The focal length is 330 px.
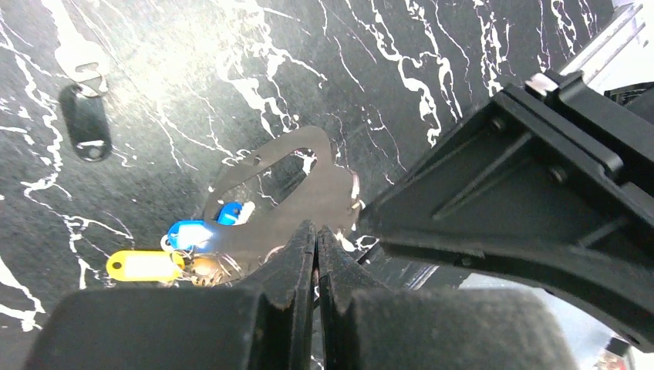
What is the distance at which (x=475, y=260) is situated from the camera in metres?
0.161

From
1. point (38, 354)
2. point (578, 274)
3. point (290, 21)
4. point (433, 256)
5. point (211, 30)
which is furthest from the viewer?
point (290, 21)

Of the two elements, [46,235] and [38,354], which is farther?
[46,235]

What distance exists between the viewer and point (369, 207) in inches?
6.17

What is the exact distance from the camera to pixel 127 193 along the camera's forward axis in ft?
0.744

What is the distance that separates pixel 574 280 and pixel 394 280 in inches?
8.92

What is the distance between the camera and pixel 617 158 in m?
0.105

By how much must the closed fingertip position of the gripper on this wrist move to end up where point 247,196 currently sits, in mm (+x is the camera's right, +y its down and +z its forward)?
(-56, -11, 116)

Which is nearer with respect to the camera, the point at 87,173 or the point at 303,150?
the point at 87,173

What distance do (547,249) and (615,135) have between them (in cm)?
4.4

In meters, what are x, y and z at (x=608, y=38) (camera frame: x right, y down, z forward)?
(0.425, -0.221, 0.486)

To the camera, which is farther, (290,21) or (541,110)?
(290,21)

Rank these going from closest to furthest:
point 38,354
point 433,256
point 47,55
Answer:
point 38,354, point 433,256, point 47,55

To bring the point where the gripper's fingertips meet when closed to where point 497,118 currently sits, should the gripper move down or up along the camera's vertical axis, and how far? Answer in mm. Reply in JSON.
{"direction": "up", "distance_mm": 46}

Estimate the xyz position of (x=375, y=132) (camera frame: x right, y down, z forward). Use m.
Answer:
(0.052, -0.052, 0.315)

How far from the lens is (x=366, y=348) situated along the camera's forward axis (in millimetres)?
30

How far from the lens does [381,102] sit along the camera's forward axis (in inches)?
12.35

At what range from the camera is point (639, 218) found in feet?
0.313

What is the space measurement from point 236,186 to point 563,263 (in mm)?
212

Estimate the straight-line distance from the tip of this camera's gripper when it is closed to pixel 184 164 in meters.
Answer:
0.138

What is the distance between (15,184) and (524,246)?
270mm

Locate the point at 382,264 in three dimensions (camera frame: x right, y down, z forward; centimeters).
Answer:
(6.3, 7.7, 34.1)

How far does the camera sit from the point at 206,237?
24.6 centimetres

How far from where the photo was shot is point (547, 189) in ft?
0.399

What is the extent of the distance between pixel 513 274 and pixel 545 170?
0.054m

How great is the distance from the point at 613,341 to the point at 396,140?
1.856 ft

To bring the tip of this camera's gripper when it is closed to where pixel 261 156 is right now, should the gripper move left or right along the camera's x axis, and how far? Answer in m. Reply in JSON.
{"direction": "left", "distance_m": 0.045}
